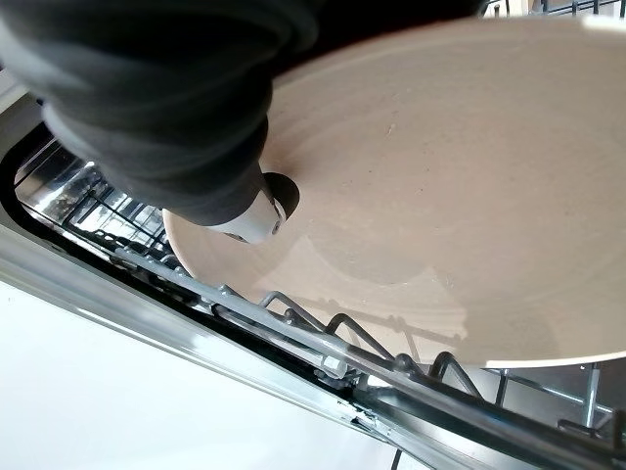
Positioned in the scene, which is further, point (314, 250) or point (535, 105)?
point (314, 250)

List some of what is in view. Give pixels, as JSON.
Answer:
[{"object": "plate", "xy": [461, 195]}]

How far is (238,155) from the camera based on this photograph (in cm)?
7.1

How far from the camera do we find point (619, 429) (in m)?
0.075

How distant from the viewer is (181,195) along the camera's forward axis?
7.5 cm

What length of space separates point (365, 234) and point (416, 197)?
40mm

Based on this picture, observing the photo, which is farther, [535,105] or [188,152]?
[535,105]

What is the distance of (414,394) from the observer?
4.16 inches

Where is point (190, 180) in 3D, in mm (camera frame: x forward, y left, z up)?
(71, 25, 16)

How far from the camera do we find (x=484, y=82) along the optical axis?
80 mm

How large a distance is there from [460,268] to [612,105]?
0.110 m

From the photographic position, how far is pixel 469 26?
6.6 cm

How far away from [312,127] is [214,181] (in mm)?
46

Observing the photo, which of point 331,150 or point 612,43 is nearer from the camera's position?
point 612,43

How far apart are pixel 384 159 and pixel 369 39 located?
2.04 inches

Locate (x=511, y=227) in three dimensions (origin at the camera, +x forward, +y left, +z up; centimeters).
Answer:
(14.0, -9.6, 1.0)

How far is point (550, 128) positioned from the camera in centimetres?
9.1

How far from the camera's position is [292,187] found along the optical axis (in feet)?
0.428
